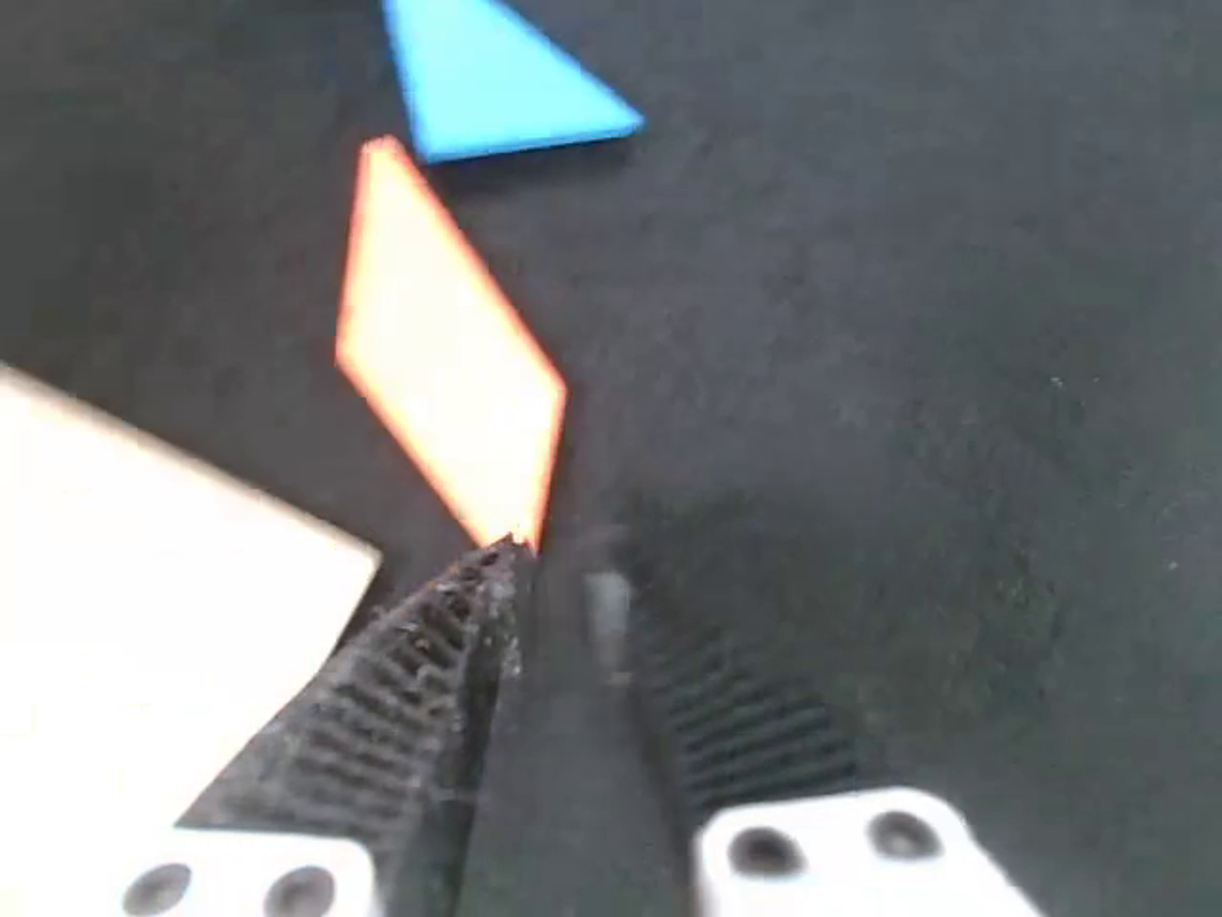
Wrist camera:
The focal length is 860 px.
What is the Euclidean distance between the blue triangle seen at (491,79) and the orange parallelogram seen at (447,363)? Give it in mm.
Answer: Approx. 47mm
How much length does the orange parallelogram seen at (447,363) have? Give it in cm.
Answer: Approx. 6.0cm
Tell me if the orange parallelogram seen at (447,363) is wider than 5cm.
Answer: No
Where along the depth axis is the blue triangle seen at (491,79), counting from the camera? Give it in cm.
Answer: Approx. 14.1cm
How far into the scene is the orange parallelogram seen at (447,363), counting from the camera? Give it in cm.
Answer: Approx. 14.9cm
